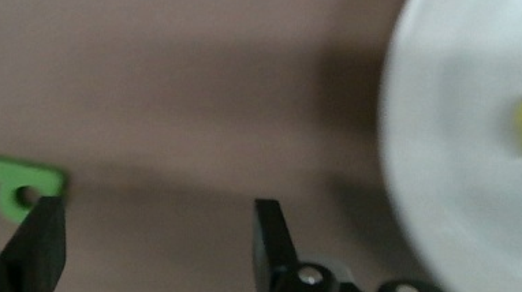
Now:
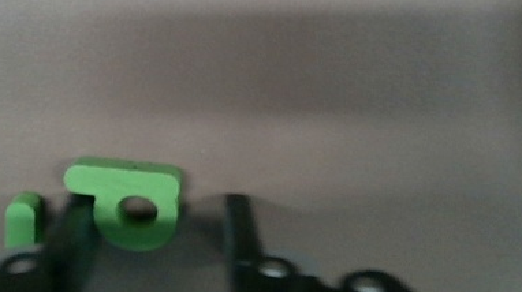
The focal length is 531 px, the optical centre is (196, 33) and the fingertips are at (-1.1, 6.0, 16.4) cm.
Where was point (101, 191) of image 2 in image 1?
[3, 181]
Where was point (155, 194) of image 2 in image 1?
[42, 186]
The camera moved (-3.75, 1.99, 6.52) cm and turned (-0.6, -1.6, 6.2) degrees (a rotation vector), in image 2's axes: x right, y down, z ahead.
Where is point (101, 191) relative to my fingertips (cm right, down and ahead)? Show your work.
In image 1: (3, 181)
Lens distortion: small
Corrected for the turn = (3, 181) rotated by (0.6, 1.6, -6.2) degrees = (37, 193)
Disparity in x = 37 - 101 = -64 px
Pixels from centre = 37 - 196 = -159 px
Depth = (focal length · move right - pixels from centre · move ahead) / disparity = (531 · (-3.75) - (-159) · 6.52) / (-64) = (-1991.25 - (-1036.68)) / (-64) = -954.57 / (-64) = 14.9 cm
Right of the camera = (x - centre x) · depth / focal length = (101 - 196) · 14.9 / 531 = -2.7 cm
Down from the camera = (y - centre y) · depth / focal length = (191 - 33) · 14.9 / 531 = 4.4 cm
Offset = (right, down, depth) - fingertips = (-2.7, 4.4, 14.9) - (-1.1, 6.0, 16.4) = (-1.6, -1.6, -1.5) cm
Between the fingers? maybe
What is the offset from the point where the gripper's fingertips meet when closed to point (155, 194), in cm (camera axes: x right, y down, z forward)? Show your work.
In image 1: (42, 186)
Lens distortion: small
Corrected for the turn = (42, 186) rotated by (0.6, 1.6, -6.2) degrees = (75, 194)
Disparity in x = 75 - 155 = -80 px
Pixels from centre = 75 - 196 = -121 px
Depth = (focal length · move right - pixels from centre · move ahead) / disparity = (531 · (-3.75) - (-121) · 6.52) / (-80) = (-1991.25 - (-788.92)) / (-80) = -1202.33 / (-80) = 15.0 cm
Right of the camera = (x - centre x) · depth / focal length = (155 - 196) · 15.0 / 531 = -1.2 cm
Down from the camera = (y - centre y) · depth / focal length = (194 - 33) · 15.0 / 531 = 4.5 cm
Offset = (right, down, depth) - fingertips = (-1.2, 4.5, 15.0) - (-1.1, 6.0, 16.4) = (-0.1, -1.5, -1.4) cm
Between the fingers? maybe
